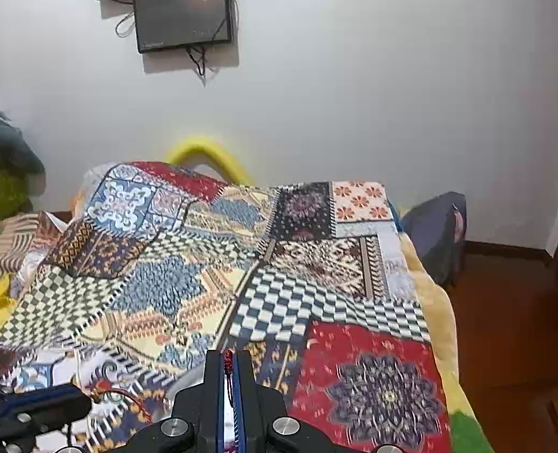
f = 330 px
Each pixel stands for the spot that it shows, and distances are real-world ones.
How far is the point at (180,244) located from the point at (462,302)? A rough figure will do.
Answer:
4 ft.
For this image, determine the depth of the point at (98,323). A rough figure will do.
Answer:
1 ft.
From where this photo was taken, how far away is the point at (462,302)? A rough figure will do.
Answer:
4 ft.
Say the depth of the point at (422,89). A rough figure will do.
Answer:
4 ft.
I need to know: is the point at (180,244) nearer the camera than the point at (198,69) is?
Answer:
Yes.
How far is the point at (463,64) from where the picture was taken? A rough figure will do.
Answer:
4 ft.
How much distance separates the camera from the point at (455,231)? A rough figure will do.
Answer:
4 ft.
